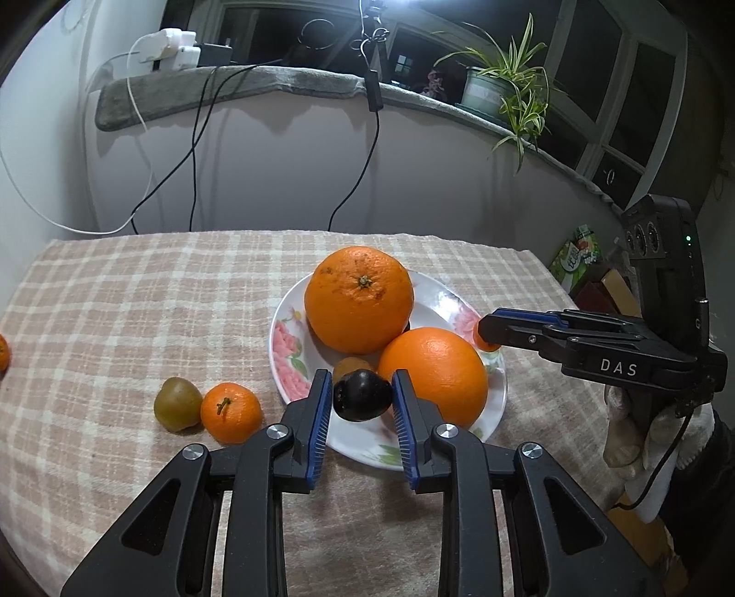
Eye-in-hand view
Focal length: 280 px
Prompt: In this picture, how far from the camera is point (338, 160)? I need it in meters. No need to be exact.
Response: Point (338, 160) sits 0.42 m from the camera.

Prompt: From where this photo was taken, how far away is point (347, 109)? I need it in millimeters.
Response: From where the picture was taken, point (347, 109) is about 361 mm away.

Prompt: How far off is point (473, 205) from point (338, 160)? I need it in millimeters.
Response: Measured in 3D, the distance from point (338, 160) to point (473, 205) is 310 mm.

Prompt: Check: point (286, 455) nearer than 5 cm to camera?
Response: no

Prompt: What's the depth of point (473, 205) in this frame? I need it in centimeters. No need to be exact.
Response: The distance from the camera to point (473, 205) is 55 cm.

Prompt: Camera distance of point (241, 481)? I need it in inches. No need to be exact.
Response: Point (241, 481) is at a depth of 2 in.

